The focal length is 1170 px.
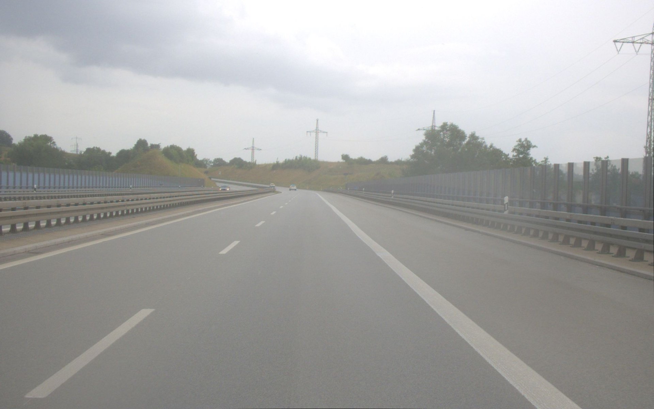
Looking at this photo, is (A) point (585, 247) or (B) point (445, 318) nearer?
(B) point (445, 318)

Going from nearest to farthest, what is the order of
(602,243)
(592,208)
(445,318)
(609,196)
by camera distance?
1. (445,318)
2. (602,243)
3. (609,196)
4. (592,208)

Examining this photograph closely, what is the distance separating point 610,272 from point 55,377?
45.6 feet

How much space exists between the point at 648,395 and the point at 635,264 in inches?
553

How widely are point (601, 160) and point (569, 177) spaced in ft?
13.1

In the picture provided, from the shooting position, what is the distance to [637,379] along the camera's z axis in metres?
9.50

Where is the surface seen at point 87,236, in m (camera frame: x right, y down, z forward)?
(-6.43, 0.96, 31.57)

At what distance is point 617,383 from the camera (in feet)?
30.0

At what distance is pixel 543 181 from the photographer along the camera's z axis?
4061 centimetres

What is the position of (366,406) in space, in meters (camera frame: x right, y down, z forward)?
(0.29, 1.43, 8.18)

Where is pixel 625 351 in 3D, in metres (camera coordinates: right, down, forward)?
(2.85, 1.42, 11.04)

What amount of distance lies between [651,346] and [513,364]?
1.99 m

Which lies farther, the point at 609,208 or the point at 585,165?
the point at 585,165

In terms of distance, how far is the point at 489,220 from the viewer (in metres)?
44.4

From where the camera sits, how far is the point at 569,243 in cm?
2976

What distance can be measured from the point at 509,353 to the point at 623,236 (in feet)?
47.1

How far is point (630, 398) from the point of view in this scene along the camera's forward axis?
28.0ft

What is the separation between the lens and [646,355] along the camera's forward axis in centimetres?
1074

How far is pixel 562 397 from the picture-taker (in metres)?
8.58

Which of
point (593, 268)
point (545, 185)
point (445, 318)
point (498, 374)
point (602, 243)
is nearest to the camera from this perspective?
point (498, 374)

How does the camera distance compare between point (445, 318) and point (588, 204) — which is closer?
point (445, 318)

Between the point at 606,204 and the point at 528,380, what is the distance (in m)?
22.4

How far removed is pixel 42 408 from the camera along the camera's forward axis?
794 centimetres
